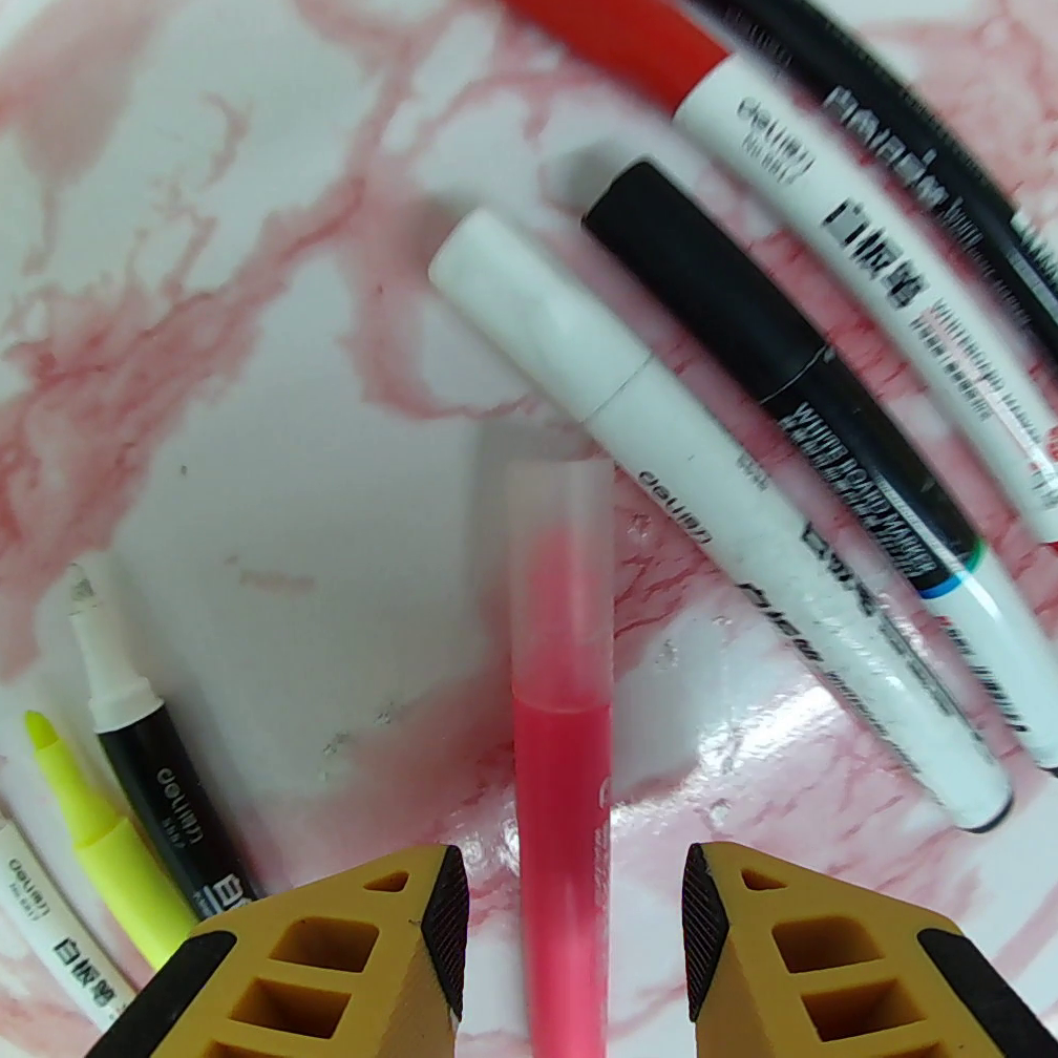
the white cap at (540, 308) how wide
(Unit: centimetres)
1.4 centimetres
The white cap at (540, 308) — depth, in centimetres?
9.2 centimetres
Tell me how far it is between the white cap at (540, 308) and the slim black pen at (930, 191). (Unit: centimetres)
7.1 centimetres
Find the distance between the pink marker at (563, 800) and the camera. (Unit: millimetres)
103 millimetres
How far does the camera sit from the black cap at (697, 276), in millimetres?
93 millimetres
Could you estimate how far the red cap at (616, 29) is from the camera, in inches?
3.5 inches
